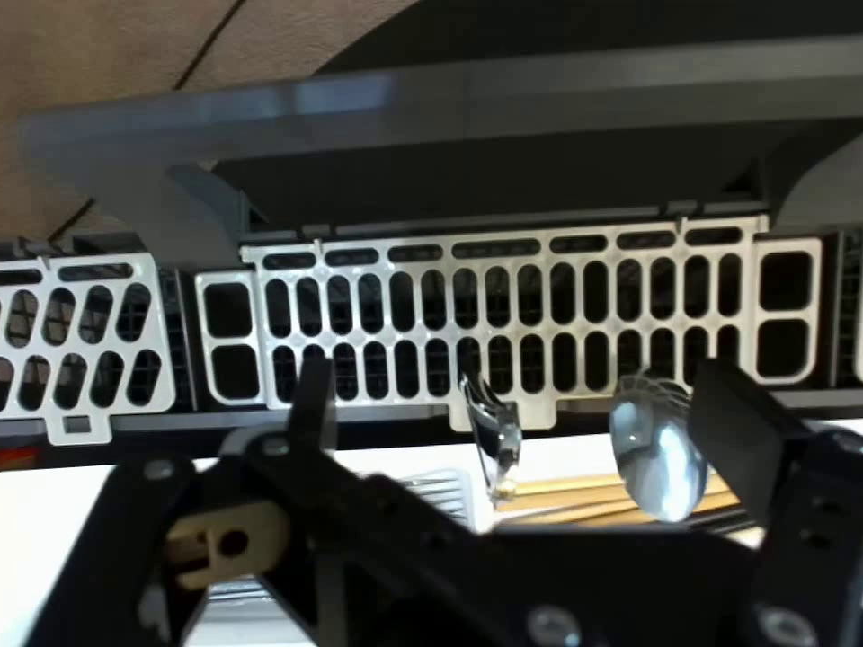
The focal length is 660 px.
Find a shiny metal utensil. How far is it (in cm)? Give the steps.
Pixel: (496, 429)
Opposite edges: (474, 438), (519, 426)
Size in pixels = √((519 - 474)² + (438 - 426)²) = 47 px
True size ≈ 1.8 cm
Depth = focal length · true size / size in pixels = 660 · 1.8 / 47 = 25.3 cm
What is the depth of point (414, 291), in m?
0.25
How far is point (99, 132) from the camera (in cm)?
17.6
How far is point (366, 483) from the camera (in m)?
0.10
